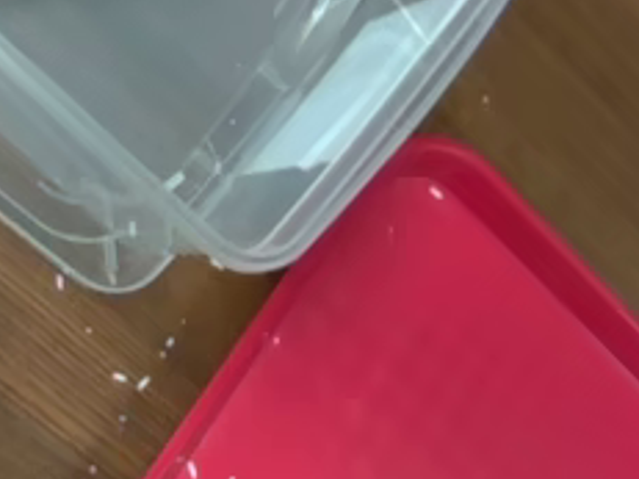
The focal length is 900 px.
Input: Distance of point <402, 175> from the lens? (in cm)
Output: Around 38.9 cm.
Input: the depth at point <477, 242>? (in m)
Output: About 0.405 m.
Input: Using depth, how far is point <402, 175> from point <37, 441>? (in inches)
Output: About 7.3 in.
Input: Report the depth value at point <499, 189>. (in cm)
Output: Estimated at 39.9 cm.
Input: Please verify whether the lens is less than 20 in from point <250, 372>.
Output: Yes.
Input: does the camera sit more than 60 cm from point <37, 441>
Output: No.
